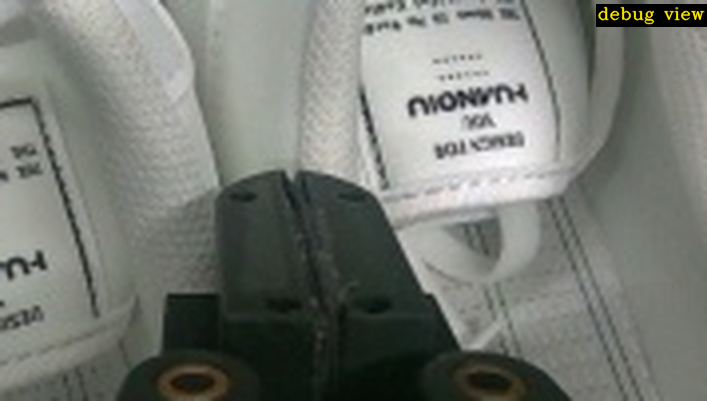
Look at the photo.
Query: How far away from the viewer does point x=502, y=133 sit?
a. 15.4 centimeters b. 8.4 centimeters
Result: a
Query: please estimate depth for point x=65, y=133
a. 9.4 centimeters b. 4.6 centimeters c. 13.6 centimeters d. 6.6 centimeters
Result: c
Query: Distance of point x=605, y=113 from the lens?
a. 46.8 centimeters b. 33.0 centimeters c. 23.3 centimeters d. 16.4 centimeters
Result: d
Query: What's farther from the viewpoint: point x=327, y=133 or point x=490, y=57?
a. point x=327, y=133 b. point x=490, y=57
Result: b
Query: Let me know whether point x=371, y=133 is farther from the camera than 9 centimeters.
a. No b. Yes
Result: b
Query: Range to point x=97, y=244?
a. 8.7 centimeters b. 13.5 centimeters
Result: b
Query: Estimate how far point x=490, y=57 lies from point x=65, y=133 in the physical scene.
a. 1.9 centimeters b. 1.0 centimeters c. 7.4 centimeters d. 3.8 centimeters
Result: c
